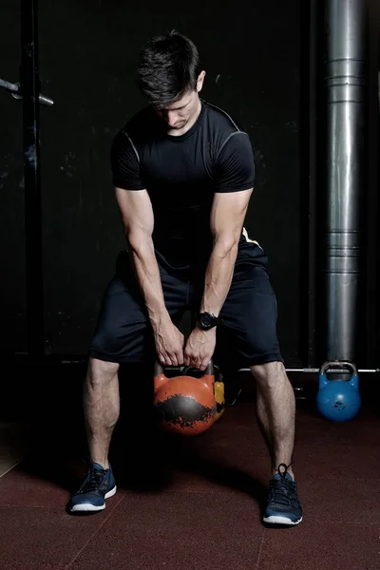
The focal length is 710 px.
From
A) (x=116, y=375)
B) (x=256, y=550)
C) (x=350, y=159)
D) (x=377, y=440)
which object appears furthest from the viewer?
(x=350, y=159)

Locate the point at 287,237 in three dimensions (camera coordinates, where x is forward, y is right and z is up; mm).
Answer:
(4625, 634, 312)

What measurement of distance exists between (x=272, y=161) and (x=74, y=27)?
5.12ft

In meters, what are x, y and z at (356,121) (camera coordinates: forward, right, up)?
(3.88, 0.91, 0.90)

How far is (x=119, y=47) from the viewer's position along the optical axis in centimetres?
461

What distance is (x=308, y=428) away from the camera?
346 centimetres

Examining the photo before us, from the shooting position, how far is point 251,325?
2.38 meters

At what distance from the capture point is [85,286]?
476cm

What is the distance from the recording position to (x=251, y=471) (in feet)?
9.19

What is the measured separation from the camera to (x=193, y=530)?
222cm

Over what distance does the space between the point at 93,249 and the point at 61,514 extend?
2572mm

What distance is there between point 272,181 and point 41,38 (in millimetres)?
1774

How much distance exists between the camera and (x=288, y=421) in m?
2.37

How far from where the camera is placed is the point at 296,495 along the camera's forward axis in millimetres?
2377

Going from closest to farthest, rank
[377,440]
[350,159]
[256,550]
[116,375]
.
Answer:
[256,550] → [116,375] → [377,440] → [350,159]

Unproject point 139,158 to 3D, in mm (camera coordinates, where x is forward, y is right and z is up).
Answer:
(2363, -169, 422)

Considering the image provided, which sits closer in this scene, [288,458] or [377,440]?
[288,458]

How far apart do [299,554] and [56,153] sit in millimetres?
3345

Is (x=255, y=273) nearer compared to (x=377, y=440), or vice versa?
(x=255, y=273)

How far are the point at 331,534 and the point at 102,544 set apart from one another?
0.70 m

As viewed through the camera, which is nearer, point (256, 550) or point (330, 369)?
point (256, 550)

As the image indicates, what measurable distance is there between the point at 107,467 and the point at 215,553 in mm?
612

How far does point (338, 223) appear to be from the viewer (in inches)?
155
